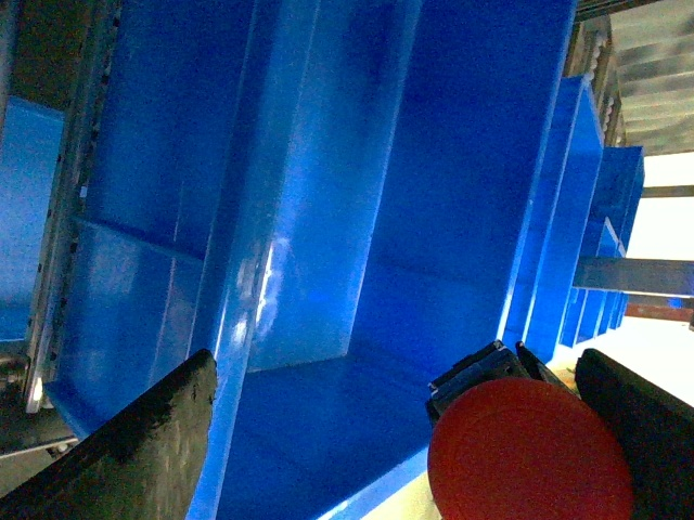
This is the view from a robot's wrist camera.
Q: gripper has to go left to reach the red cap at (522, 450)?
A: No
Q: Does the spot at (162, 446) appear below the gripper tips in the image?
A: Yes
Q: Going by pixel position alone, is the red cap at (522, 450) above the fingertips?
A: No
